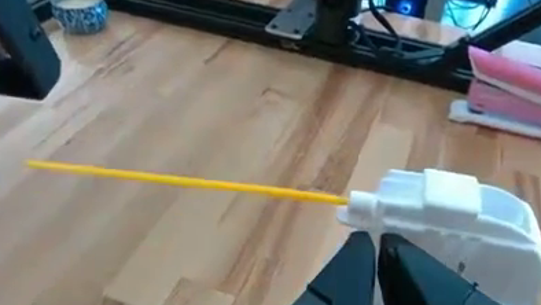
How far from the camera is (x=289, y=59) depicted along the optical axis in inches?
22.68

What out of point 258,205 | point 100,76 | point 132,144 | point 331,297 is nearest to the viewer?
point 331,297

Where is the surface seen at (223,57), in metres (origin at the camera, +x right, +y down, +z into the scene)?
(-0.056, -0.118, 0.575)

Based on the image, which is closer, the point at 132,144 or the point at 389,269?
the point at 389,269

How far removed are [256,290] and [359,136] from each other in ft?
0.675

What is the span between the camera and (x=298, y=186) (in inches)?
16.06

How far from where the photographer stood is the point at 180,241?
1.198 ft

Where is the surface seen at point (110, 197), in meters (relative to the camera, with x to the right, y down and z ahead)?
(-0.133, 0.039, 0.401)

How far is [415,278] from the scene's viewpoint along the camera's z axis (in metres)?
0.074

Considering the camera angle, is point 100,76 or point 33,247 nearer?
point 33,247

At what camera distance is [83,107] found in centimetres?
49.5

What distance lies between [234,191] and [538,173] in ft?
1.001

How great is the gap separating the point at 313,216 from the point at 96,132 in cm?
23.2

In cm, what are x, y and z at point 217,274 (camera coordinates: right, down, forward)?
(-3.9, 9.2, 34.1)

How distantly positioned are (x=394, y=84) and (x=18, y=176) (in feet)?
1.312

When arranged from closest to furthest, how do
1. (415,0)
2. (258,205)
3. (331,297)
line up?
(331,297)
(258,205)
(415,0)

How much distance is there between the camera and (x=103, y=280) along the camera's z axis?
13.39 inches

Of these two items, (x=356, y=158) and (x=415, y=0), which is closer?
(x=356, y=158)

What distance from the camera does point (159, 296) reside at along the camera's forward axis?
0.328 meters

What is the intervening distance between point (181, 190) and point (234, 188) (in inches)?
1.78

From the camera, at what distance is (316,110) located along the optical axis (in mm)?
496

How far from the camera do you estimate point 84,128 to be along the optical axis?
1.540ft

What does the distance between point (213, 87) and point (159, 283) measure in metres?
0.255
